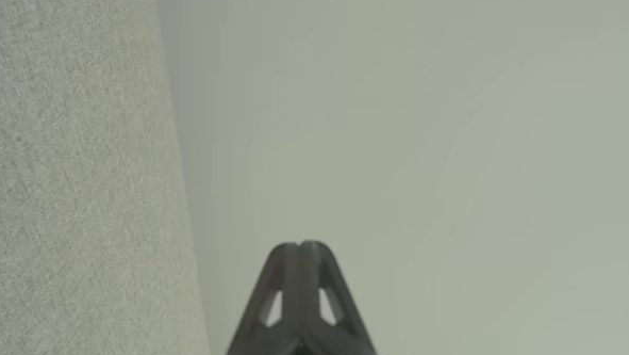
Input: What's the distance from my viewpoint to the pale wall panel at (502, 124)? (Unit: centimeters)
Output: About 62 cm.
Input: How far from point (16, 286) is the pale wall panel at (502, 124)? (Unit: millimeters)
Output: About 547 mm.
